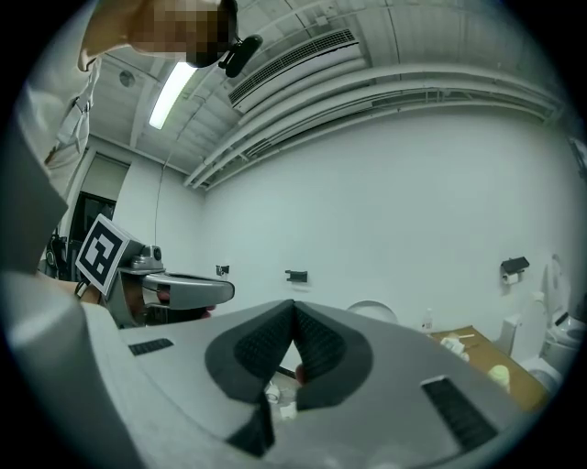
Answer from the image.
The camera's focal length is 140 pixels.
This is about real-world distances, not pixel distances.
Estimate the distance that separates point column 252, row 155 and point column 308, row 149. In the real scene, point column 252, row 155 and point column 308, row 149 are separated by 82.4 cm, point to point.
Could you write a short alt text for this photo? Fisheye view from a gripper in a white-walled room with toilets, exposed ceiling pipes and a person standing at the left.
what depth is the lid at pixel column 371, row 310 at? The lid at pixel column 371, row 310 has a depth from the camera of 61.1 cm.
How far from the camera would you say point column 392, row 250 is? The image puts point column 392, row 250 at a depth of 82.6 cm.
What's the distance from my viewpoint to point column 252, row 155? The range from the camera to point column 252, row 155 is 172.3 cm.
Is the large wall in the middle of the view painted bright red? No, it's white.
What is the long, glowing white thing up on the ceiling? A ceiling light
